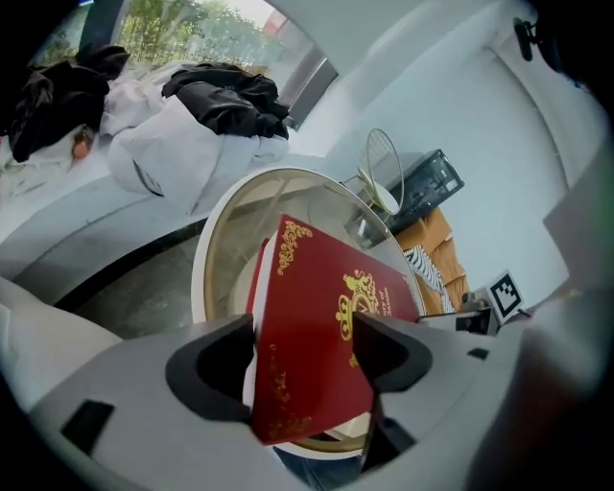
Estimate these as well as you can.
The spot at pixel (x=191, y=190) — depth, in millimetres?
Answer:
about 193 millimetres
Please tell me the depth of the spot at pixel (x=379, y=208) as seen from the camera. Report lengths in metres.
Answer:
about 0.827 metres
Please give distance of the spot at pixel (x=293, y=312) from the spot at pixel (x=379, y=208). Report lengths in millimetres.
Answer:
about 910 millimetres
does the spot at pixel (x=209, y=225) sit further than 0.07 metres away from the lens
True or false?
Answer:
true
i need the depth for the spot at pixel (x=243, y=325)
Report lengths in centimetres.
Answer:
about 6.5 centimetres
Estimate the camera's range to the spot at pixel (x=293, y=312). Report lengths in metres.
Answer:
about 0.096 metres
